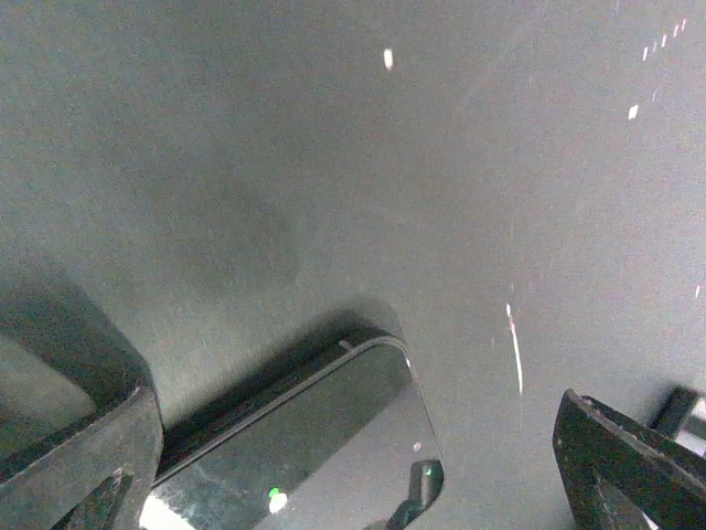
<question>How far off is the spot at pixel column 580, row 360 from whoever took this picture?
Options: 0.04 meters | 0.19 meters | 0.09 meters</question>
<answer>0.19 meters</answer>
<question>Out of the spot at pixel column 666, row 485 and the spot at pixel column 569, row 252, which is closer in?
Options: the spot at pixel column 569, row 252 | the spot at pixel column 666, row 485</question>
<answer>the spot at pixel column 666, row 485</answer>
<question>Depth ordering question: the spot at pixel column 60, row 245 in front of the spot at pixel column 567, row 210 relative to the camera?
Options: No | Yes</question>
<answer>Yes</answer>
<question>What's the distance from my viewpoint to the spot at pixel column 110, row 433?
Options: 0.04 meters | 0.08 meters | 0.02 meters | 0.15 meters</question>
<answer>0.08 meters</answer>
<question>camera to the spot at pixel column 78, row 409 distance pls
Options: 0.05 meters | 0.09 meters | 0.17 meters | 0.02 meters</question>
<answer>0.09 meters</answer>
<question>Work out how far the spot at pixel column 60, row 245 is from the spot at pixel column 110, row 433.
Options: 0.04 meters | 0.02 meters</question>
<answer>0.04 meters</answer>
